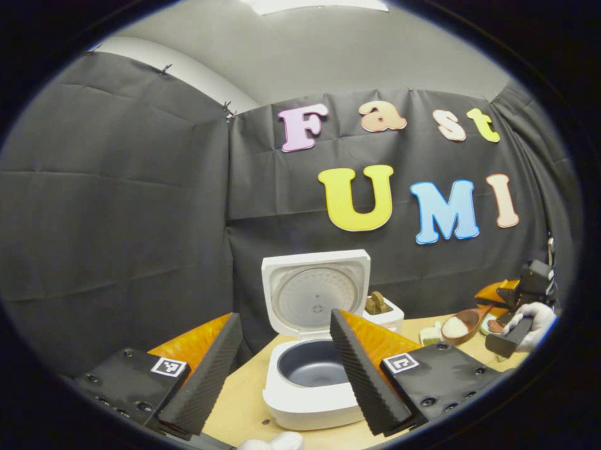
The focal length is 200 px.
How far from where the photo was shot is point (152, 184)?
65.2cm

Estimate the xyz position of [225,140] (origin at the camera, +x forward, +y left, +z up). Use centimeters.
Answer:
(115.0, 48.8, 63.9)

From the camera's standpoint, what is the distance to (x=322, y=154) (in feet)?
3.30

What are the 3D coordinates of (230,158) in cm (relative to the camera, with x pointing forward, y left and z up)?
(115.9, 44.4, 48.9)

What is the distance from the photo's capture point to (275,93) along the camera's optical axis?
2.44m

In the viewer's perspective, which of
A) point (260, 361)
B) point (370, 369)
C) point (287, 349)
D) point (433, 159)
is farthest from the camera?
point (433, 159)

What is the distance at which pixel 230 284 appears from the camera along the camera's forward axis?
1.02 m

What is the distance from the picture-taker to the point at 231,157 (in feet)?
3.79

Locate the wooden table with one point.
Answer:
[238,406]

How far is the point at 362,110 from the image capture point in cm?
94.9

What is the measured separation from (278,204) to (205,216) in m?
0.39

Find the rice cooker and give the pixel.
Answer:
(313, 387)

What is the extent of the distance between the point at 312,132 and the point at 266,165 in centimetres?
34.7

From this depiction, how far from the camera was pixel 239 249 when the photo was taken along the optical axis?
1.06 m

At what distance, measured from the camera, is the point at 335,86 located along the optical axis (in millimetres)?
2171

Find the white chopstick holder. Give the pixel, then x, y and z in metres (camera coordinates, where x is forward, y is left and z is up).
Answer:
(382, 312), at (0.596, -0.295, -0.345)

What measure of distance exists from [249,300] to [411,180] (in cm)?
112.5

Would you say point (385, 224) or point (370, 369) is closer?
point (370, 369)

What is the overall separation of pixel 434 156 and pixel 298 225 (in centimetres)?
84.9

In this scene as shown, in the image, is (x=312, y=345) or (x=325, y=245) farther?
(x=325, y=245)
